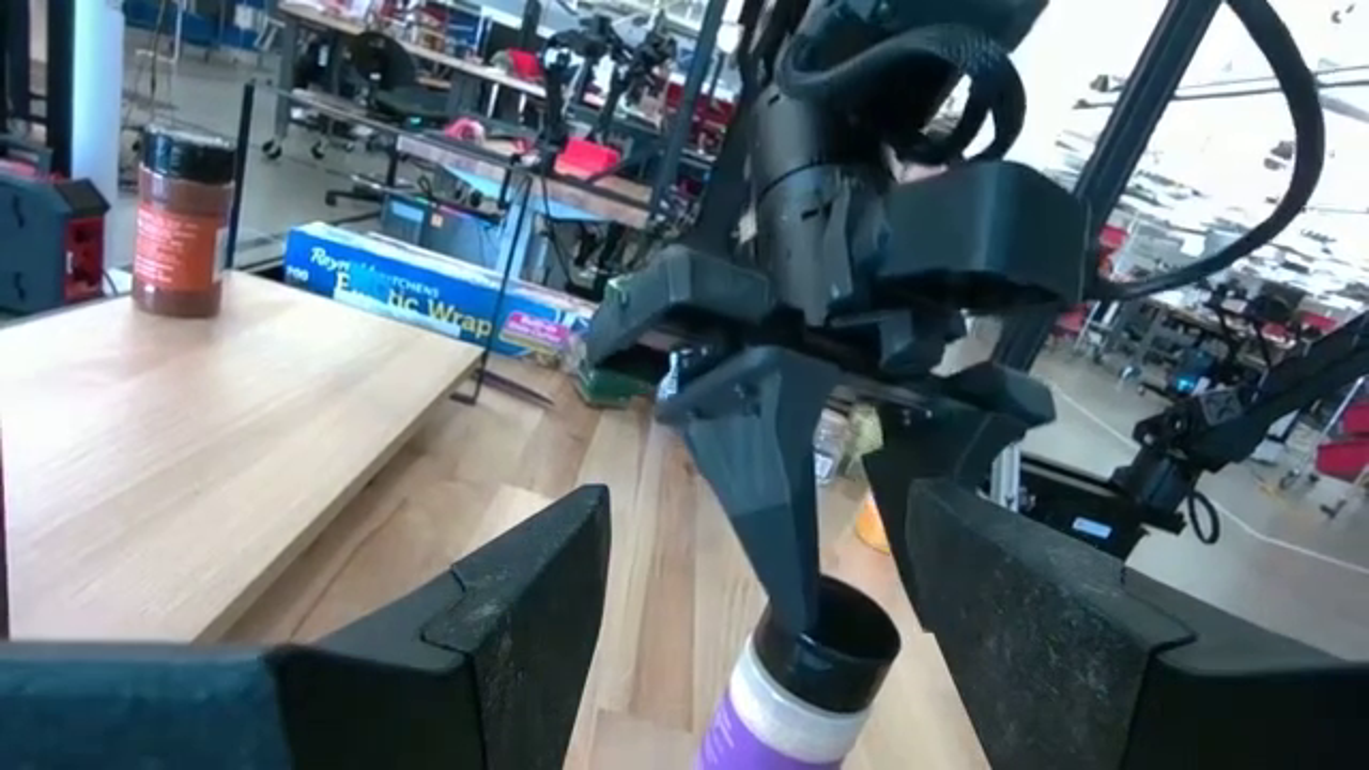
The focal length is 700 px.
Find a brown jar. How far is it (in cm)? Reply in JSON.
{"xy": [187, 159], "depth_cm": 37.9}
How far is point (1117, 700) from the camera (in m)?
0.061
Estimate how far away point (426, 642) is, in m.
0.059
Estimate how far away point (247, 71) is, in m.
3.971
